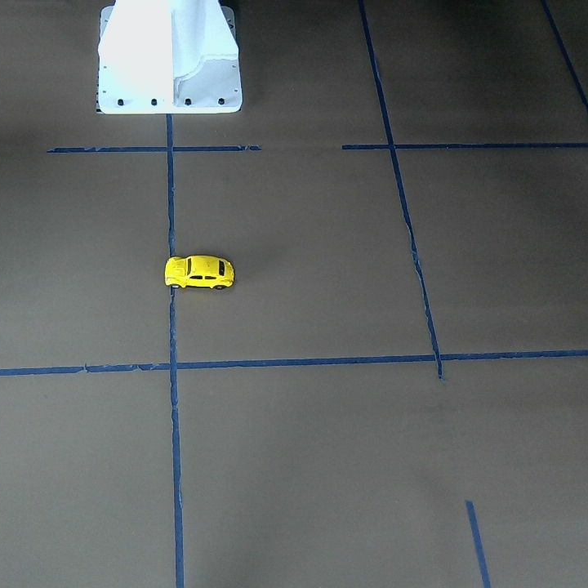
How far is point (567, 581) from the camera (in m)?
0.739
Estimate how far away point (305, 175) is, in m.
0.981
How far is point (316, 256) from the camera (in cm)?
92.0
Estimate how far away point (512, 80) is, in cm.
109.9
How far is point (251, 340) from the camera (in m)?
0.853
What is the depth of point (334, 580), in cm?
72.8
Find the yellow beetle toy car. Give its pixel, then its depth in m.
(216, 272), 0.867 m
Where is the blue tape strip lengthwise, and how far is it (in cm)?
(178, 545), 73.5 cm
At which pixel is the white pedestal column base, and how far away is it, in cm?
(155, 56), 100.4 cm
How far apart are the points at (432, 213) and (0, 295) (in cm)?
72.3
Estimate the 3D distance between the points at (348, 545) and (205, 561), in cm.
19.0
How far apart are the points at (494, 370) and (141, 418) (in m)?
0.533
